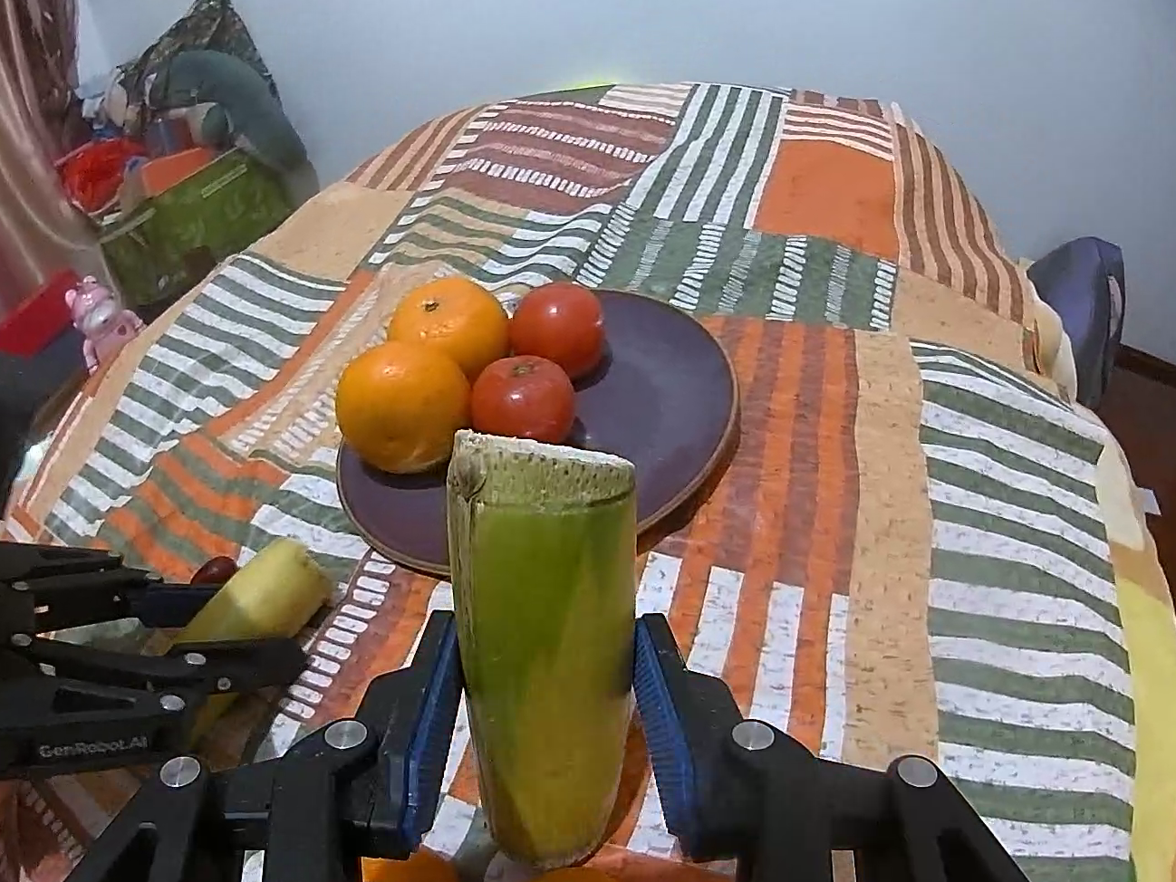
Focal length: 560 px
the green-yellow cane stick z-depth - 10 centimeters
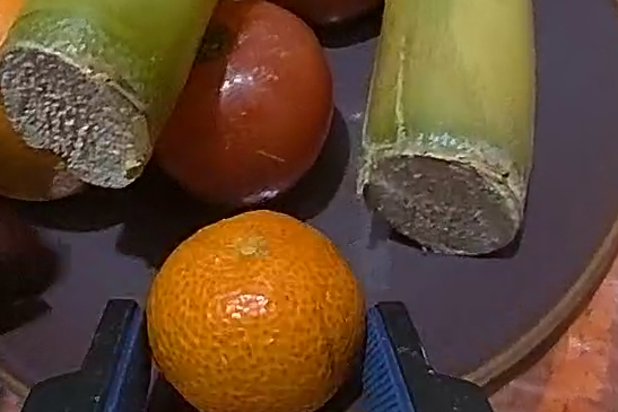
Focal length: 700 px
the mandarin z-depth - 11 centimeters
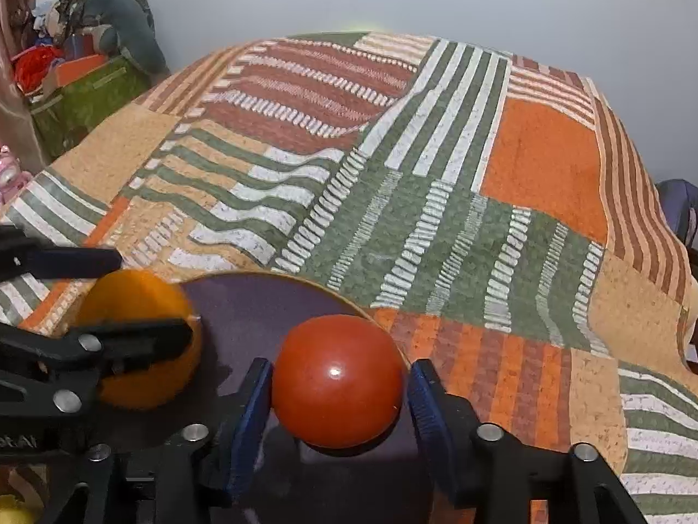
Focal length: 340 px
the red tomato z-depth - 10 centimeters
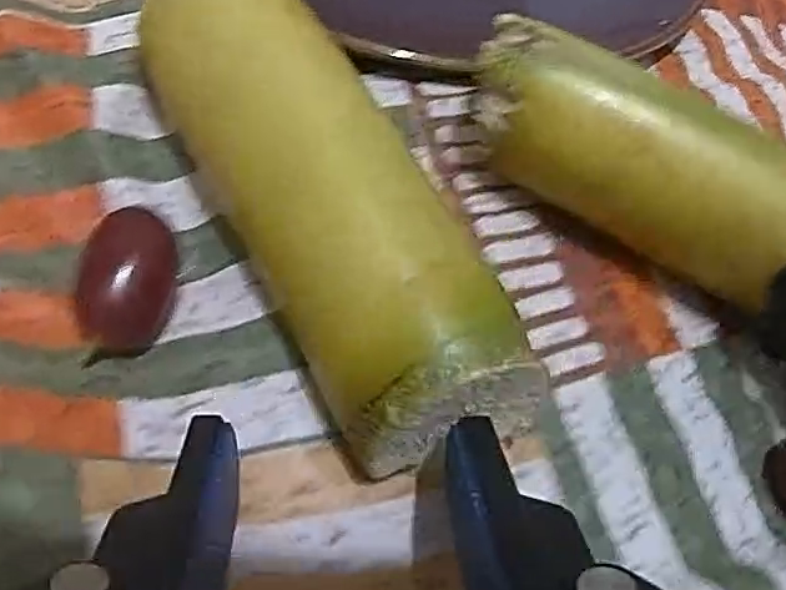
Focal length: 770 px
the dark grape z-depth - 13 centimeters
